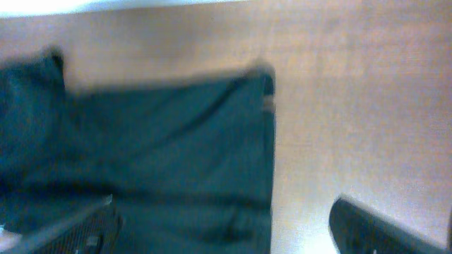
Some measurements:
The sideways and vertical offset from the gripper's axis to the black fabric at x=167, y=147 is 9 cm left and 11 cm down.
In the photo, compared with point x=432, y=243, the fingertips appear higher.
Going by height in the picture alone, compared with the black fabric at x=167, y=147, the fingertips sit lower.
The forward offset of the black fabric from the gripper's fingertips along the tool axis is 24 cm.
